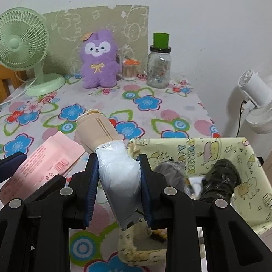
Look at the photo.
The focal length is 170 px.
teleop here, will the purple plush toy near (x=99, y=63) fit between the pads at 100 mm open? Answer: no
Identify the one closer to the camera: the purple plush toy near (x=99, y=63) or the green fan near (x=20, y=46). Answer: the green fan
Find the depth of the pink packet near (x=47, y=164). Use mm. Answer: about 135 mm
